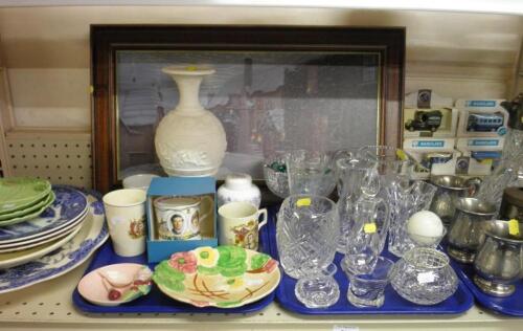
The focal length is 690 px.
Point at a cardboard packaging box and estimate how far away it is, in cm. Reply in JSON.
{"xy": [180, 215], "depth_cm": 107.3}
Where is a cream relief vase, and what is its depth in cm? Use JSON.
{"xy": [189, 129], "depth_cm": 114.9}
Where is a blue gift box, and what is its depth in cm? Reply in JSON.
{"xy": [180, 191], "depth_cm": 107.2}
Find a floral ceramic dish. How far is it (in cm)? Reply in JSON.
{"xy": [218, 277], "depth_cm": 105.3}
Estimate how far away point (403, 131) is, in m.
1.28
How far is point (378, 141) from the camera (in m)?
1.28
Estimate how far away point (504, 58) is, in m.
1.33
